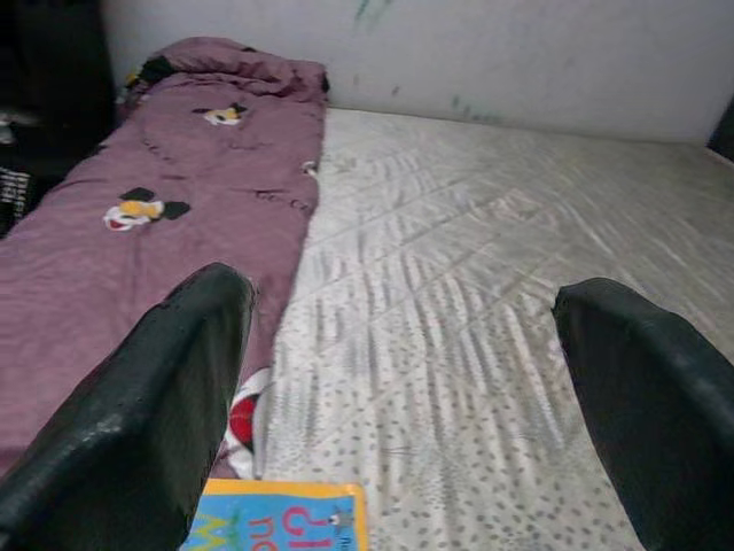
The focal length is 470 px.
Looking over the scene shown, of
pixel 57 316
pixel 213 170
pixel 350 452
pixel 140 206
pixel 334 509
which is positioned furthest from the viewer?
pixel 213 170

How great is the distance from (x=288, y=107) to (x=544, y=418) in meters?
1.005

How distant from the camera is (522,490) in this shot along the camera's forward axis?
478mm

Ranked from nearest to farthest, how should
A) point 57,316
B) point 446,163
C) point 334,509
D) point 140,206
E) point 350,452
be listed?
1. point 334,509
2. point 350,452
3. point 57,316
4. point 140,206
5. point 446,163

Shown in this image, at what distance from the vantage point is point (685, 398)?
63 mm

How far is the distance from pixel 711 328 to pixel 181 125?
110.7cm

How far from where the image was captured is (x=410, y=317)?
2.211ft

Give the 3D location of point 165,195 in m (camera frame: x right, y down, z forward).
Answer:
(-0.356, -0.132, 0.827)

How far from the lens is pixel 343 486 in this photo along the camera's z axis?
45.0 centimetres

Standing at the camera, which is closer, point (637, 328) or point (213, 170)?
point (637, 328)

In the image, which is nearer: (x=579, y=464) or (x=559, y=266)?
(x=579, y=464)

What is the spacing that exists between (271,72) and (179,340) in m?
1.340

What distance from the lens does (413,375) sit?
58.5 cm

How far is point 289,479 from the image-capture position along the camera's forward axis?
45.9 centimetres

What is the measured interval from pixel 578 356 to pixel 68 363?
56.3 cm

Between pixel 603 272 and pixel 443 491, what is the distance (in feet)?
1.811

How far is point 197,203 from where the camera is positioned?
32.06 inches

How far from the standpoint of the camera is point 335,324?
0.645 meters

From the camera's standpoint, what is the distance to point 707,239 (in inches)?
39.37

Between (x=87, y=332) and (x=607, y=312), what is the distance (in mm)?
600

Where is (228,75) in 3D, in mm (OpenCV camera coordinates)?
(-375, -533, 1272)

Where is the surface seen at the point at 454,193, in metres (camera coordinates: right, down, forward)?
(0.195, -0.169, 1.026)

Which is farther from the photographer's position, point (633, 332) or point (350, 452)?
point (350, 452)
